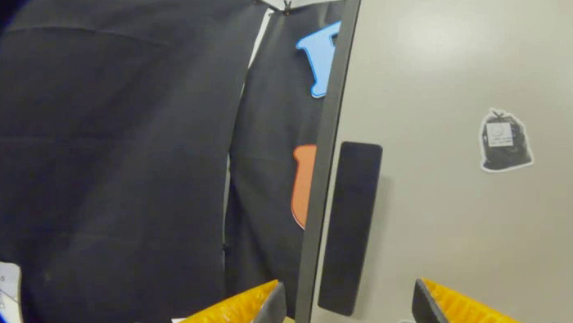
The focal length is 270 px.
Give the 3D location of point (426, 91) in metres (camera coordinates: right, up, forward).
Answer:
(0.112, 0.069, 0.190)

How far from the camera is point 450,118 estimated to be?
17.6cm

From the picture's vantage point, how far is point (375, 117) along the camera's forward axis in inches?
8.46

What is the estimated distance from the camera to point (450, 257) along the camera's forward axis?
0.163 meters

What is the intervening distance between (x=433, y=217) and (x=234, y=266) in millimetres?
933

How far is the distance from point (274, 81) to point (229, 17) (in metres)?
0.379

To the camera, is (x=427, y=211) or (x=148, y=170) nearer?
(x=427, y=211)

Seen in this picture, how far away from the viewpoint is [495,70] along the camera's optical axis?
0.154m

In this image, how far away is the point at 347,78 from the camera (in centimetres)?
23.4

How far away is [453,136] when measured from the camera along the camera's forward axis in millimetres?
174

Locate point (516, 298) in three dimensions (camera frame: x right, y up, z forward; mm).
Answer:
(174, -122, 119)

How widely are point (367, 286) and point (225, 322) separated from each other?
6.16 inches

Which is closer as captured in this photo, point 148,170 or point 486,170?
point 486,170

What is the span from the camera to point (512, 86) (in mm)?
145

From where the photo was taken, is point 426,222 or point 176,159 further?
point 176,159

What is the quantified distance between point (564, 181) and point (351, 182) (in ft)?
0.564

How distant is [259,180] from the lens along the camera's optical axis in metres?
0.861

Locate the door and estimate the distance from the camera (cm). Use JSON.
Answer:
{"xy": [499, 194], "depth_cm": 14.6}
